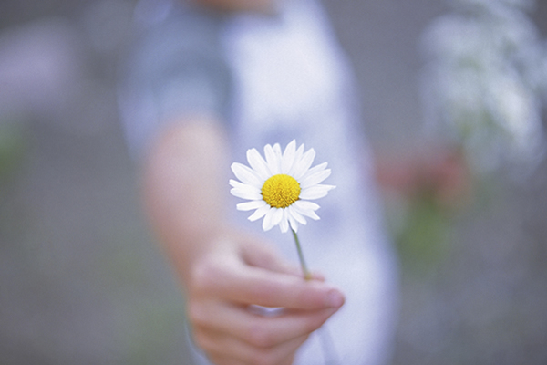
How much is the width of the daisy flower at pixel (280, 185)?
4.4 cm
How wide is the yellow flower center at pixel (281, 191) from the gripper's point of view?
1.6 cm
